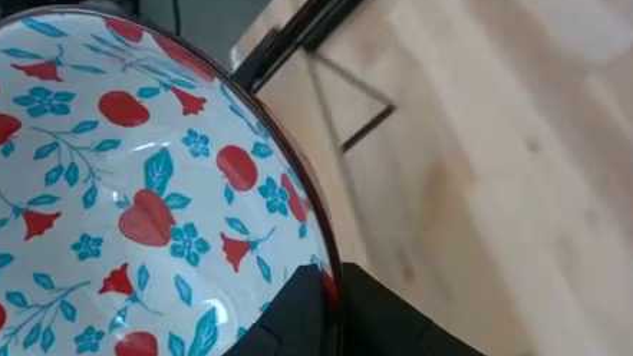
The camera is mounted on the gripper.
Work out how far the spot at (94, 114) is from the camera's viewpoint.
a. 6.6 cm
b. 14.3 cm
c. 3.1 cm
b
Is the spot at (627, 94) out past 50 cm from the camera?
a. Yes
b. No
b
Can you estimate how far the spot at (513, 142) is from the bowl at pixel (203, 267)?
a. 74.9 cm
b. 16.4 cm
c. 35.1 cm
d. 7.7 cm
c
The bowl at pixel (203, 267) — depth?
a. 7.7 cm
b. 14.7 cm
b
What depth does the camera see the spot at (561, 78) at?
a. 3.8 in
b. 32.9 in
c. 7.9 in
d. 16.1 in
d
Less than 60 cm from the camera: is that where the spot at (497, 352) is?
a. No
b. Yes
b
